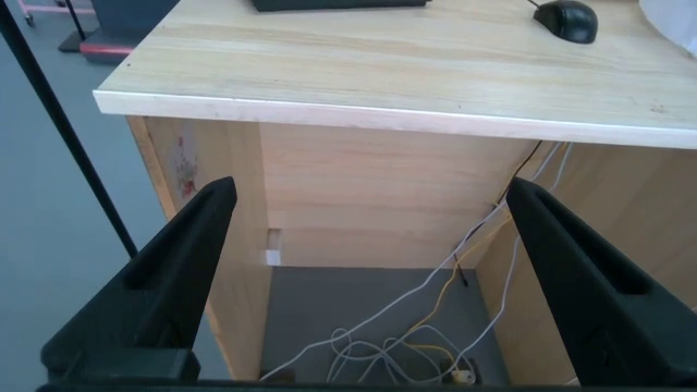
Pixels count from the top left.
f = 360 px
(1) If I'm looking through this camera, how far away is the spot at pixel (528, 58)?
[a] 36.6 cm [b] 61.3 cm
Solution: a
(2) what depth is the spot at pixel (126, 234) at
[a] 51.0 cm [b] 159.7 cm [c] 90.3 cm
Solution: c
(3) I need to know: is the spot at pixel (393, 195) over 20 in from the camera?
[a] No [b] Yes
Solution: b
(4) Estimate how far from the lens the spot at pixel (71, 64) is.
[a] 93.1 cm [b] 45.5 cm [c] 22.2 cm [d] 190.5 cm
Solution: d
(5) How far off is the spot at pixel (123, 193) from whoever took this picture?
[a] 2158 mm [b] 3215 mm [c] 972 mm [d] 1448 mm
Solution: d
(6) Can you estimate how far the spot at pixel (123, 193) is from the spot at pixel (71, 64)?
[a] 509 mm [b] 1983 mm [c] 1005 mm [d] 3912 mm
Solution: c
